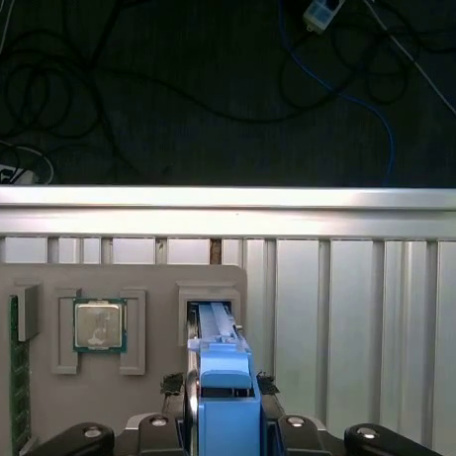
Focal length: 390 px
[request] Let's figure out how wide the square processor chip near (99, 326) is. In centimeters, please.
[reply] 4 cm.
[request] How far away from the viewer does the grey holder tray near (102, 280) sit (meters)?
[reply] 0.28 m.
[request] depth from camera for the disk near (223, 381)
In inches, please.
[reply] 5 in.
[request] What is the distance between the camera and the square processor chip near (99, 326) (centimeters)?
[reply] 27 cm.
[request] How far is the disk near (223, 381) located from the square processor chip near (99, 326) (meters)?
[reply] 0.15 m.
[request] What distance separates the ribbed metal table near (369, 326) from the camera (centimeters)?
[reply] 29 cm.
